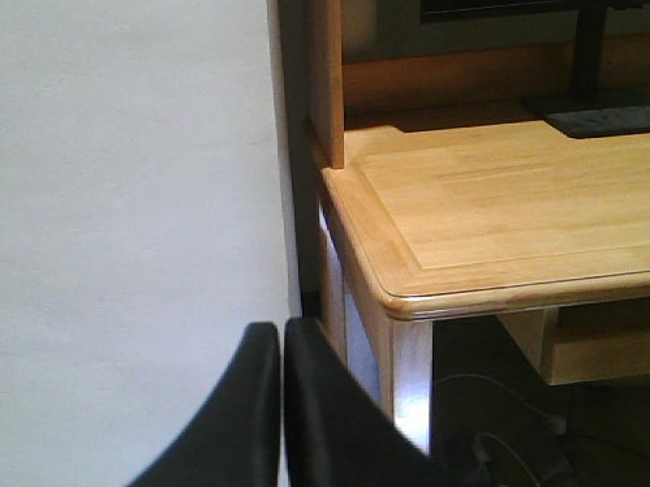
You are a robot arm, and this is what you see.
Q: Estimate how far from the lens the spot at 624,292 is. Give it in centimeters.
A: 54.7
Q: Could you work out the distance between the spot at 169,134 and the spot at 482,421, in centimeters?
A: 99.2
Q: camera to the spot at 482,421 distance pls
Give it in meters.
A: 1.424
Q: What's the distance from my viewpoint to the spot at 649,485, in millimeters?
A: 1299
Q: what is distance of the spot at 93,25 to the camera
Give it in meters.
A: 0.667
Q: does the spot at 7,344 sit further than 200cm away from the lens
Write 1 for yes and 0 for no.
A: 0
